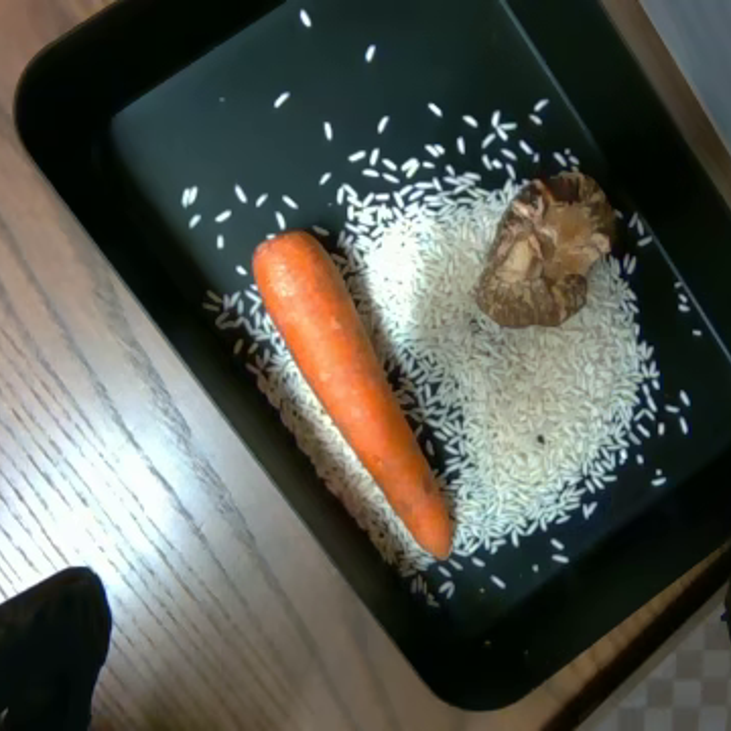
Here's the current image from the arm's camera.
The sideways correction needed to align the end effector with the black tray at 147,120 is 10 cm to the left.
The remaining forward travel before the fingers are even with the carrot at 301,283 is 14 cm.
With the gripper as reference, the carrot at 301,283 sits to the left.
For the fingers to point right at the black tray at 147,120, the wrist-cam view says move up.
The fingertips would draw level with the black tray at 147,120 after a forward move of 19 cm.
